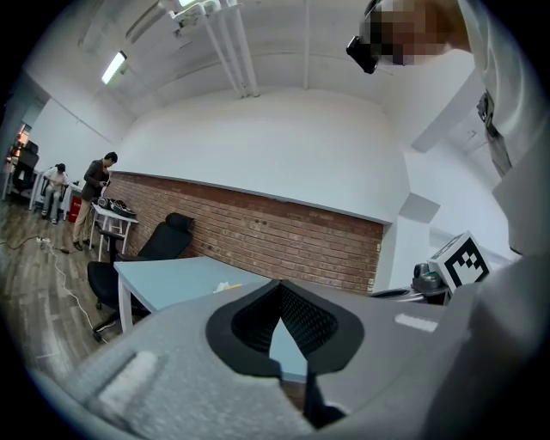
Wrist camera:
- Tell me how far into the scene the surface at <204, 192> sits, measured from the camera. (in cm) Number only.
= 125.6
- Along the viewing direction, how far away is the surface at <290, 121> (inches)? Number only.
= 46.3
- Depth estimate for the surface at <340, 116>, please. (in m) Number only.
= 1.136
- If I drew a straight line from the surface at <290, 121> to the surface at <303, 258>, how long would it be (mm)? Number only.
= 1349
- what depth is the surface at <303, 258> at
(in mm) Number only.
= 1016
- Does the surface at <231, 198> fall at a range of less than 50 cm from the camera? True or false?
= false
